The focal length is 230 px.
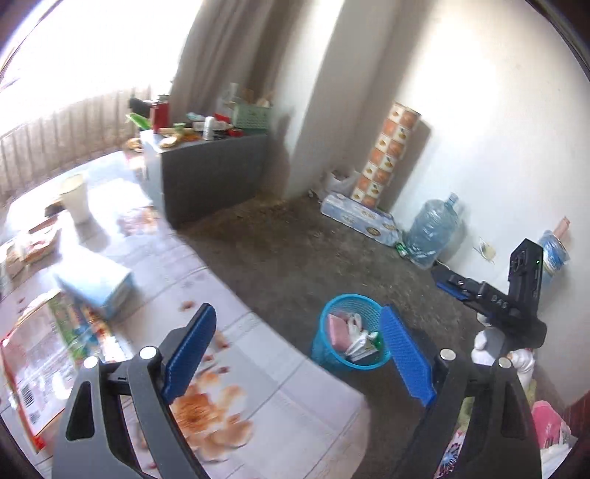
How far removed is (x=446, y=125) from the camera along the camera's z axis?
100.8 centimetres

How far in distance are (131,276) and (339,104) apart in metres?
1.313

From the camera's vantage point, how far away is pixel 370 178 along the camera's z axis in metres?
1.294

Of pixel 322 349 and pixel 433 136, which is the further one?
pixel 433 136

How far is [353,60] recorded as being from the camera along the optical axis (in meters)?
0.899

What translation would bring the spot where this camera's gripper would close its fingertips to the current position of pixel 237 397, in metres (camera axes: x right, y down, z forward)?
(-0.063, 0.126, 0.069)

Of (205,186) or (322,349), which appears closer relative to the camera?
(322,349)

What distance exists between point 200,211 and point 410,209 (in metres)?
1.310

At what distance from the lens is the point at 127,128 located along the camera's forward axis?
4.464ft

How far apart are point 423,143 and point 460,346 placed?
4.019ft

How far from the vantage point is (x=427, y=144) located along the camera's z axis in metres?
1.147

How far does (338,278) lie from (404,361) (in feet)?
3.169

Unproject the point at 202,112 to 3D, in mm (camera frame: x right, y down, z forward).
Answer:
(-491, -710, 965)

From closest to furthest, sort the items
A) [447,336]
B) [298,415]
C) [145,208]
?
1. [298,415]
2. [145,208]
3. [447,336]

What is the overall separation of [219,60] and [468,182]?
5.134 ft

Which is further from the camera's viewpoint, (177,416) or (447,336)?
(447,336)

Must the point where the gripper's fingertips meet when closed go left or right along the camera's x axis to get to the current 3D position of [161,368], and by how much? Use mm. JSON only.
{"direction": "left", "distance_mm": 48}

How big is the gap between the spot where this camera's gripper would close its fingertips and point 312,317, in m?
0.755

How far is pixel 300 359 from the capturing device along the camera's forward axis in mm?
254

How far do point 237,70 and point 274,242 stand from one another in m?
0.935

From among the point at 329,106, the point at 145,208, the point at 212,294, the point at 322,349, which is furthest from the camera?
the point at 329,106

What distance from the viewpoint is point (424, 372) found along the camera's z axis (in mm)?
62

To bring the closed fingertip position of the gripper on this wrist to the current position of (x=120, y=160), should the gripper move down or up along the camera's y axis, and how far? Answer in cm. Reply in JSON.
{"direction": "up", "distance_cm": 32.3}

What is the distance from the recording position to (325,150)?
1.329 m

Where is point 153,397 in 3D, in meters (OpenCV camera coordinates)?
(-0.043, 0.045, 0.047)

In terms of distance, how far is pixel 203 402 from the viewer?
185 mm

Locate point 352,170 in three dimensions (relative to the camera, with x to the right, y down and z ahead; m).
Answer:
(0.411, -0.565, 1.550)
